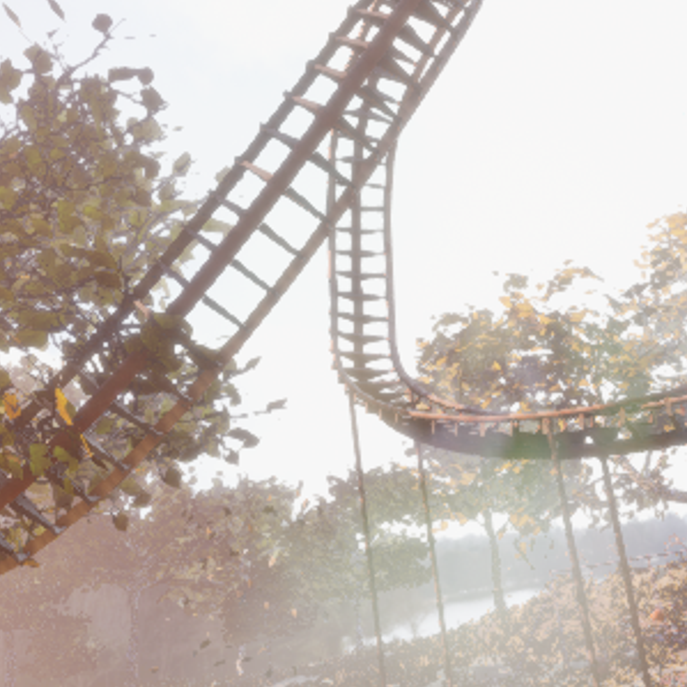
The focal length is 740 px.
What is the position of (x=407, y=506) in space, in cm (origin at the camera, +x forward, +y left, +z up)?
(7468, -708, -1687)

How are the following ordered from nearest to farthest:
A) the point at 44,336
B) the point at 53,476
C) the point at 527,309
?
the point at 44,336, the point at 53,476, the point at 527,309

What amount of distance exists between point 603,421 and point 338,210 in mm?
44941

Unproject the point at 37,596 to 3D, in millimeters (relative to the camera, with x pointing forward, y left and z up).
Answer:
(82131, 30461, -26469)

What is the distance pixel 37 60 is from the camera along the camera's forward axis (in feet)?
59.2

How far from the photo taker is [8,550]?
15961mm

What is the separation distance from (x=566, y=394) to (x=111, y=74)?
39166mm

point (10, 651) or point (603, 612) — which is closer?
point (603, 612)

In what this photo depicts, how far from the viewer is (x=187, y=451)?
1893 cm

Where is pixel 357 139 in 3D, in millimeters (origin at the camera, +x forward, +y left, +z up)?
(15562, -440, 4151)

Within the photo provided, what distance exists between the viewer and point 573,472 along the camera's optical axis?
73.9 meters

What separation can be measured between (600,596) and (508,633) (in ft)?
25.5

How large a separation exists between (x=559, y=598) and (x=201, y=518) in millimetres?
32060

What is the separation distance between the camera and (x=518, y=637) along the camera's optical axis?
166ft

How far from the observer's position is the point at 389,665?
5137 cm

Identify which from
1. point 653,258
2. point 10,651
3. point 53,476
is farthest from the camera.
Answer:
point 10,651

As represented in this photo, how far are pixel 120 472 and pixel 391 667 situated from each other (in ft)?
133

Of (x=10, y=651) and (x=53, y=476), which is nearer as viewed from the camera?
(x=53, y=476)

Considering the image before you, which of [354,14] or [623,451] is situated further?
[354,14]

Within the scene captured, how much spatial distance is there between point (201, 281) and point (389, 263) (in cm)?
1375

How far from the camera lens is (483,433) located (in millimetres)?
17536

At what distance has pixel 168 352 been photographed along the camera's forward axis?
1442 cm

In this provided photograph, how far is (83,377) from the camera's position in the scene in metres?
15.4
